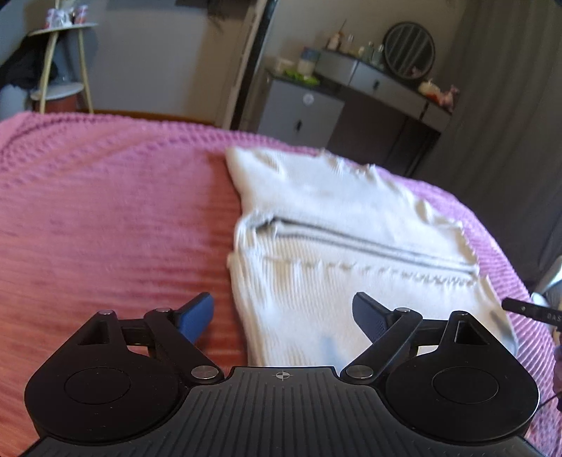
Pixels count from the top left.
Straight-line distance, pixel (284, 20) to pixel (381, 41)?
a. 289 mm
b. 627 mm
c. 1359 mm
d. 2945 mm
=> b
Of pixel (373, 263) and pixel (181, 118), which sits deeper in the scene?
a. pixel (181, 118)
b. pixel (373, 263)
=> a
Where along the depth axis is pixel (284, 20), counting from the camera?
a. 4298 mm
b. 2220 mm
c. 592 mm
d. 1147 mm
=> d
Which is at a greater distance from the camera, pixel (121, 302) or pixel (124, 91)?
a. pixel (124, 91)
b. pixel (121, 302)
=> a
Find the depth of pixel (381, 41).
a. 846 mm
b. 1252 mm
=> b
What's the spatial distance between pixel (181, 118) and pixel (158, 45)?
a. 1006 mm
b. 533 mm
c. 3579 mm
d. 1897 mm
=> b
